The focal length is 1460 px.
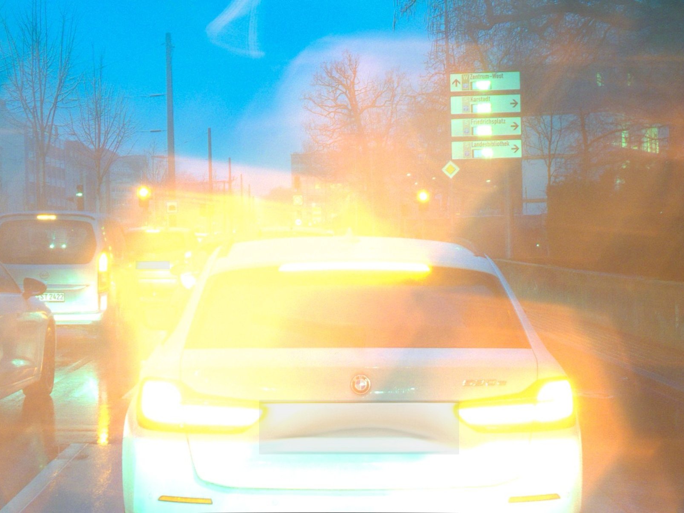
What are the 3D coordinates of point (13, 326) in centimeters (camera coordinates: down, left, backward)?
(54, 255, -1135)

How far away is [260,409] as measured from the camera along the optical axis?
5.18 metres

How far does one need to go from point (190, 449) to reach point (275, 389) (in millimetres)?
371

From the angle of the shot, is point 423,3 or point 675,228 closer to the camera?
point 675,228

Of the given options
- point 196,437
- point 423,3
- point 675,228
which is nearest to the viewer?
point 196,437

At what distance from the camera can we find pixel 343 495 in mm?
5153

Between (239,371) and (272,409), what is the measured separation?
0.18 meters

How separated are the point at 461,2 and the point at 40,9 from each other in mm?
10350

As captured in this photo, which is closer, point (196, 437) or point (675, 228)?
point (196, 437)

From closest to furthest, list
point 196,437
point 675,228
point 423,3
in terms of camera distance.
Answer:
point 196,437 → point 675,228 → point 423,3

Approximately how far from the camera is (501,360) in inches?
204

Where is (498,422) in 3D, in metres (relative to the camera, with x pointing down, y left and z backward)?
(0.58, -0.55, -5.18)

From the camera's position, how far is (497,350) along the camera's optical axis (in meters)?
5.17

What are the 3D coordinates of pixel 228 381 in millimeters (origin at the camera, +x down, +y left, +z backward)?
(439, 402, -5159)

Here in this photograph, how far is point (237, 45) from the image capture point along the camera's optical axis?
5329 millimetres

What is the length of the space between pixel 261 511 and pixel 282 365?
0.51m

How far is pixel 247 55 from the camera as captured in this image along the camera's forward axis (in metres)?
5.27

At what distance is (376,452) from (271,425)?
381 millimetres

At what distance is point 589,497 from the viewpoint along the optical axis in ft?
17.2

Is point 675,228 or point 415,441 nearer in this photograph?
point 415,441

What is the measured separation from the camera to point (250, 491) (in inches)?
203

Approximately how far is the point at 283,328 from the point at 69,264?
14.2m

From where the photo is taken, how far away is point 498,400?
518 centimetres
